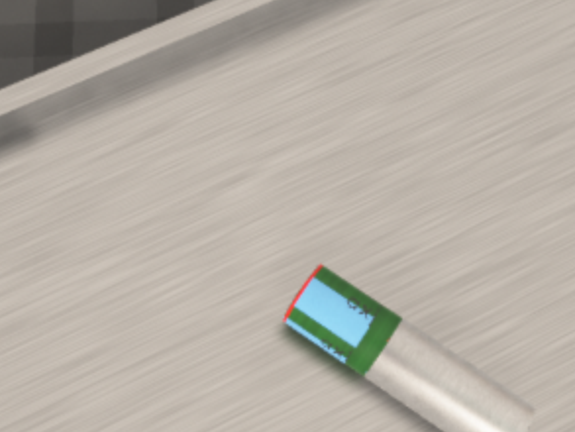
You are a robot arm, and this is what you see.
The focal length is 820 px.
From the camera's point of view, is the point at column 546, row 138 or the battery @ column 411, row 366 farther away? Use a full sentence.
Of the pair the battery @ column 411, row 366 and the point at column 546, row 138, the one farther out is the point at column 546, row 138.
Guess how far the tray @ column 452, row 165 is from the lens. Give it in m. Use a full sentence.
From the lens, the tray @ column 452, row 165 is about 0.244 m away.
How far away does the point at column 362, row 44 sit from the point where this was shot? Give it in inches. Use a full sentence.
The distance between the lens and the point at column 362, row 44 is 10.1 in.
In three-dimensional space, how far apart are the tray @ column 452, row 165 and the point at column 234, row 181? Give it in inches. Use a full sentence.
distance from the tray @ column 452, row 165 to the point at column 234, row 181 is roughly 2.5 in
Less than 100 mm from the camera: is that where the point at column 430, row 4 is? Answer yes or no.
No.
